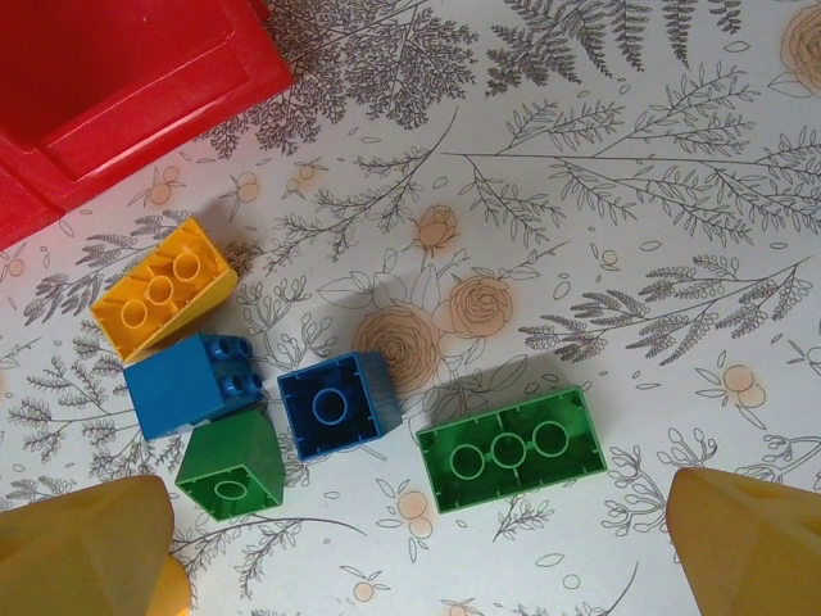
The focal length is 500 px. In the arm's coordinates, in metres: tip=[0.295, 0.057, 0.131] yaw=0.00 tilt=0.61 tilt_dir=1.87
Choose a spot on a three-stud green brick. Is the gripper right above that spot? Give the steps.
Three-stud green brick: pixel (512, 449)
Spot straight below the gripper: (472, 434)
Offset right in the picture ~ 0.015 m
Offset up in the picture ~ -0.006 m
Picture right, in the arm's axes = (cos(yaw), sin(yaw)) = (cos(0.00), sin(0.00)) = (1.000, 0.000)
Picture up, in the arm's axes = (-sin(yaw), cos(yaw)) = (0.000, 1.000)
Move = offset right * picture right + offset up * picture up = 0.015 * (1.000, 0.000) + (-0.006) * (0.000, 1.000) = (0.015, -0.006) m
Target = tip + move = (0.295, 0.057) + (0.015, -0.006) = (0.310, 0.051) m
Distance to move = sqrt(0.015**2 + (-0.006)**2) = 0.016 m
Lined up (within 0.02 m)? 0.016 < 0.02, so yes
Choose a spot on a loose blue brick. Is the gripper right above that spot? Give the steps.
Loose blue brick: pixel (336, 404)
Spot straight below the gripper: (472, 434)
Offset right in the picture ~ -0.048 m
Offset up in the picture ~ 0.013 m
Picture right, in the arm's axes = (cos(yaw), sin(yaw)) = (cos(0.00), sin(0.00)) = (1.000, 0.000)
Picture up, in the arm's axes = (-sin(yaw), cos(yaw)) = (0.000, 1.000)
Move = offset right * picture right + offset up * picture up = -0.048 * (1.000, 0.000) + 0.013 * (0.000, 1.000) = (-0.048, 0.013) m
Target = tip + move = (0.295, 0.057) + (-0.048, 0.013) = (0.247, 0.070) m
Distance to move = sqrt((-0.048)**2 + 0.013**2) = 0.050 m
Lined up (within 0.02 m)? 0.050 >= 0.02, so no
